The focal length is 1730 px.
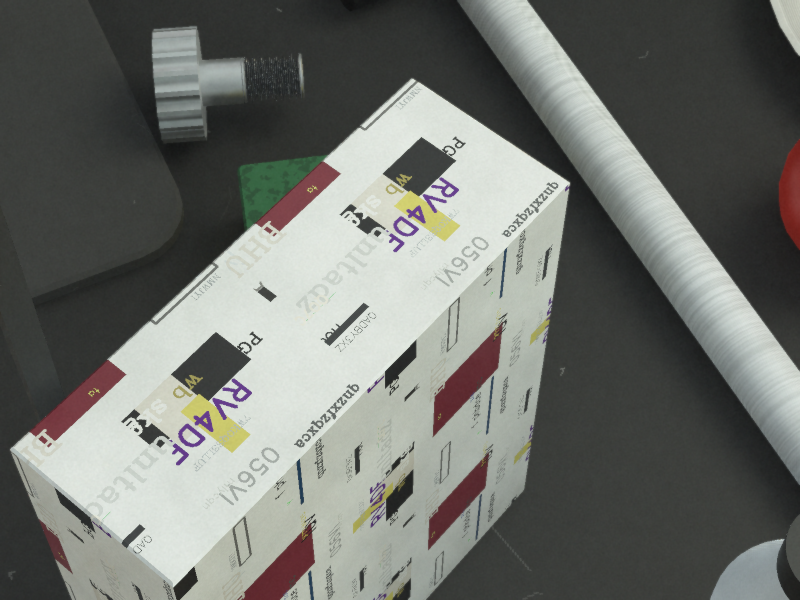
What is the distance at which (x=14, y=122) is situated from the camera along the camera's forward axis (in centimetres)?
74.0

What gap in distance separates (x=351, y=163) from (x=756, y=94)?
1.062 ft

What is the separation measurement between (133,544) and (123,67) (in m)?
0.380

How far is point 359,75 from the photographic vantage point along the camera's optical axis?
76.7 centimetres

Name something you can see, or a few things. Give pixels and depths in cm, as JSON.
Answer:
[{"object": "bolt", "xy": [209, 82], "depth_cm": 72.4}]

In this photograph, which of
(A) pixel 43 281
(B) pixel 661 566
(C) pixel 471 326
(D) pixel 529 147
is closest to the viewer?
(C) pixel 471 326

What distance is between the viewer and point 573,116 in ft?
2.378

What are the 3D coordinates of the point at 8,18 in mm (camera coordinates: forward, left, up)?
(770, 174, 125)

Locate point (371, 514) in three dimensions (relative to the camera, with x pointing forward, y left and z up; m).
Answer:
(0.521, 0.009, -0.064)

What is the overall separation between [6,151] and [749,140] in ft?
1.042

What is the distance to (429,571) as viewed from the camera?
617mm

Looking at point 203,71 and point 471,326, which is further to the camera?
point 203,71

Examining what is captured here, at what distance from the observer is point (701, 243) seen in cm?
69.3

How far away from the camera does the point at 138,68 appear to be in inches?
30.24

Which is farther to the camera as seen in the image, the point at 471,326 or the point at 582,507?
the point at 582,507

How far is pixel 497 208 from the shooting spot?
48.4cm

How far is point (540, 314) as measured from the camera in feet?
1.777

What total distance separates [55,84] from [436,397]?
31.7 centimetres
